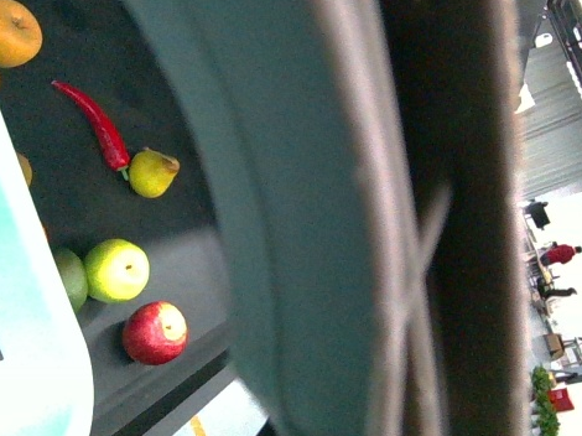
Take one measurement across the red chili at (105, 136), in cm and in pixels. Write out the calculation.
Actual size ≈ 14.1 cm
Endpoints: (69, 84), (127, 168)
Apparent size = √((127 − 69)² + (168 − 84)²) = 102 px
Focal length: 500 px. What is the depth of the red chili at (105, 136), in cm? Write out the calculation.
Depth = focal length × actual size / apparent size = 500 × 14.1 / 102 = 69.1 cm
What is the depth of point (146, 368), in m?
0.659
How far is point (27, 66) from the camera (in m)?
0.657
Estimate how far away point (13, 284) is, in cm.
20.8
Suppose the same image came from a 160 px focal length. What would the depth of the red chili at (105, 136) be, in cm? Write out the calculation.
Depth = focal length × actual size / apparent size = 160 × 14.1 / 102 = 22.1 cm
